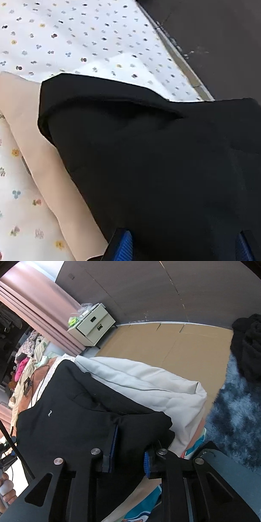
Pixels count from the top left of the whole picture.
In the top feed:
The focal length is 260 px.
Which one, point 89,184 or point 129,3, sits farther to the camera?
point 129,3

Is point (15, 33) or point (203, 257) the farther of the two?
point (15, 33)

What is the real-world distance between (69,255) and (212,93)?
107.3cm

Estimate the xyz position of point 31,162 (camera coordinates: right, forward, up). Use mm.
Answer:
(-81, 202, -23)

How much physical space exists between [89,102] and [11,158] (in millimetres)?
112

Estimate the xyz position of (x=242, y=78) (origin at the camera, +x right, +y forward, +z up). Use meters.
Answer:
(0.461, 1.017, 0.229)

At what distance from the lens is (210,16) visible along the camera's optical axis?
105.9 cm

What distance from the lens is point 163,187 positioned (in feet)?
0.446

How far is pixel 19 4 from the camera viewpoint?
355mm

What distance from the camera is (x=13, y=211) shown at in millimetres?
202

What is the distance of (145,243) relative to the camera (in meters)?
0.125

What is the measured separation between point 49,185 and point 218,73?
1.051 metres

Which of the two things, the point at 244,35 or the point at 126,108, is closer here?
the point at 126,108

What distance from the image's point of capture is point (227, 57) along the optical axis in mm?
1047

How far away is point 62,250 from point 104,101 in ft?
0.422

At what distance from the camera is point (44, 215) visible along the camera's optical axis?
212mm

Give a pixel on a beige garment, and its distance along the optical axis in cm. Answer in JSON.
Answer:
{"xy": [42, 157], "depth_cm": 20.0}

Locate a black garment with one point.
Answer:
[183, 186]

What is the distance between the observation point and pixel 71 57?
0.340 meters
